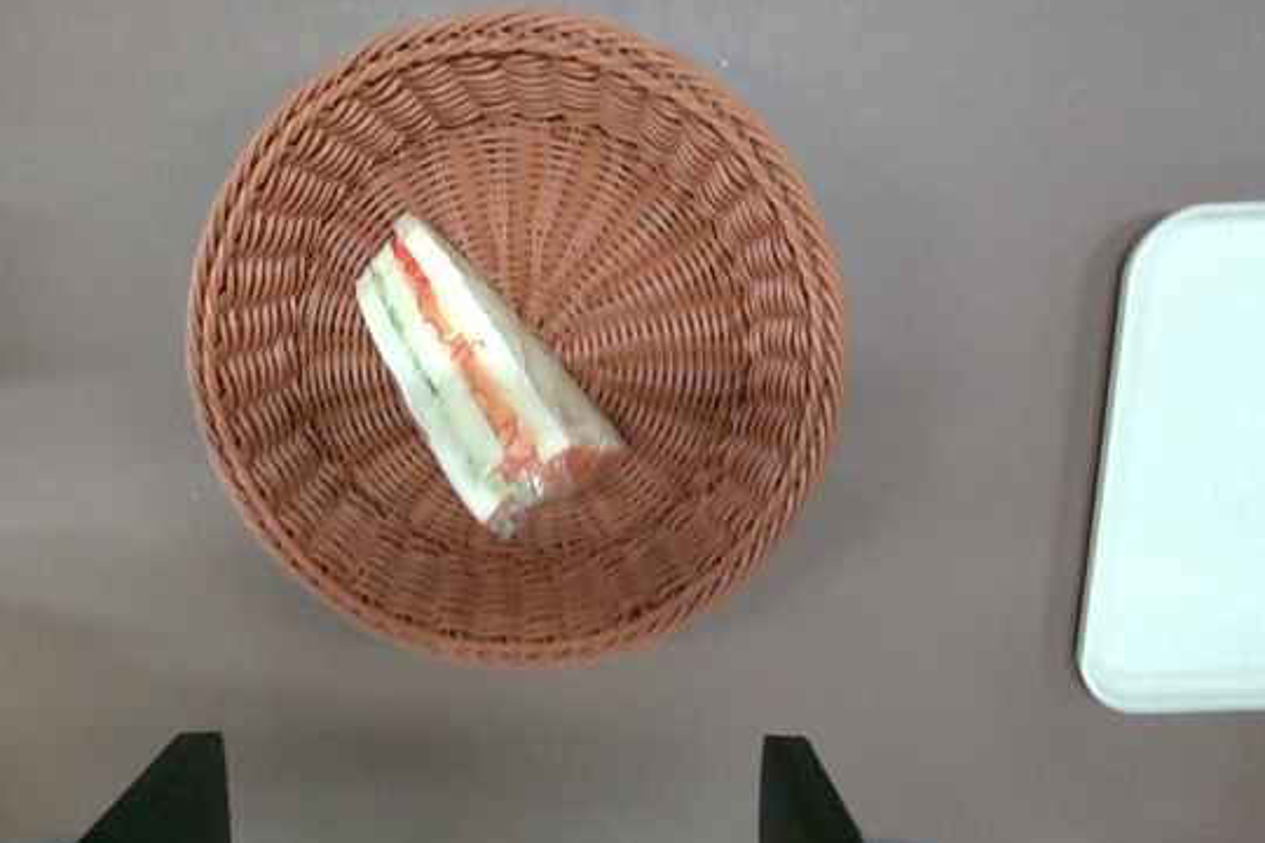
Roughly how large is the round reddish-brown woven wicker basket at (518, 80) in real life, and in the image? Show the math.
Actual span ~ 28.8 cm
Edge pixels: (283, 105), (748, 570)
Apparent span = sqrt((748 - 283)**2 + (570 - 105)**2) = 658 px
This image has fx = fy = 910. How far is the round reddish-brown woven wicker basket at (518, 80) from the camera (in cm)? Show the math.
Distance from the camera = focal length * actual span / apparent span = 910 * 28.8 / 658 = 39.8 cm
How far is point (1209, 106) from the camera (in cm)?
41.8
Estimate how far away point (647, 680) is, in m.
0.50
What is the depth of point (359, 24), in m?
0.42
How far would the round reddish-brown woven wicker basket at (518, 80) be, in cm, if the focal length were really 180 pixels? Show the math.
Distance from the camera = focal length * actual span / apparent span = 180 * 28.8 / 658 = 7.9 cm
